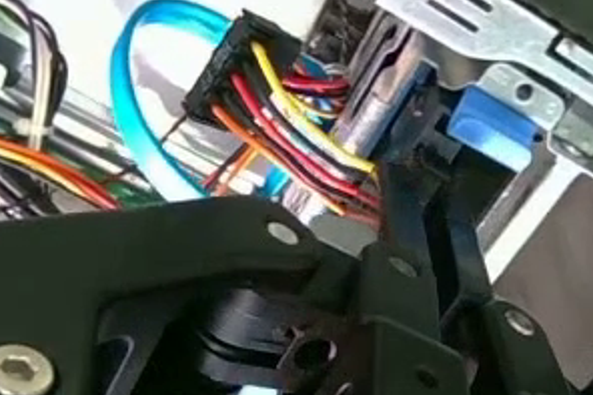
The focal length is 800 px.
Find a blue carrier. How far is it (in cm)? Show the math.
Location: (501, 129)
Edges: (455, 107), (530, 149)
Size in pixels = sqrt((530 - 455)^2 + (149 - 107)^2) = 86 px
True size: about 1.6 cm
Depth = focal length * true size / size in pixels = 800 * 1.6 / 86 = 14.9 cm
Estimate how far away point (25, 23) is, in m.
0.26
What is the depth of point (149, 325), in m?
0.10
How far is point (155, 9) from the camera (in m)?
0.18
